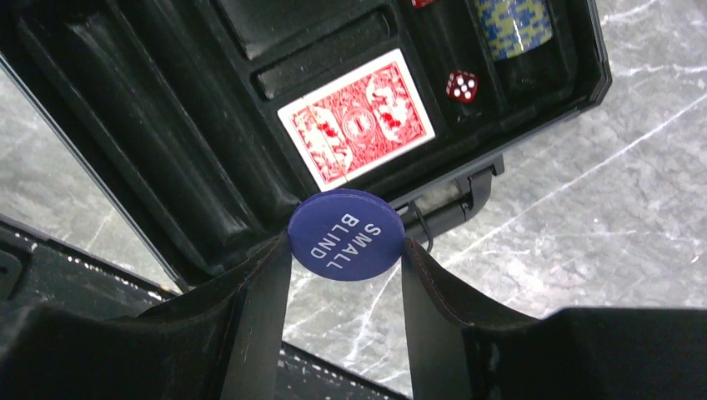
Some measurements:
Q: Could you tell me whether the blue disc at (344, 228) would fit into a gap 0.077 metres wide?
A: Yes
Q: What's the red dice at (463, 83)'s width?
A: My estimate is 0.020 metres.
